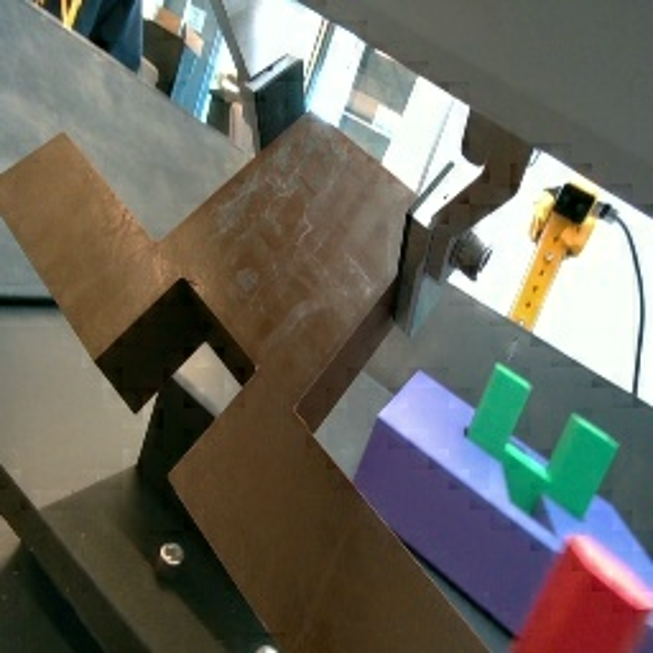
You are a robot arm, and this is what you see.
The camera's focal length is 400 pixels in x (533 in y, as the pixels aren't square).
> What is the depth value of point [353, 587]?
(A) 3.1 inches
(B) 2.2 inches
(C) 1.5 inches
(A)
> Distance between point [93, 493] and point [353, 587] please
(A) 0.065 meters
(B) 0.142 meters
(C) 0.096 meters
(B)
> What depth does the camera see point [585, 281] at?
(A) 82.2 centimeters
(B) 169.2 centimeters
(B)
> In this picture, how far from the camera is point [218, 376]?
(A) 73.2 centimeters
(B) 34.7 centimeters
(B)
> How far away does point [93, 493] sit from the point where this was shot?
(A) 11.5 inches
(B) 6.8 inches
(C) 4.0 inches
(B)
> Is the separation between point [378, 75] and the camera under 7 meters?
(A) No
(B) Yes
(B)
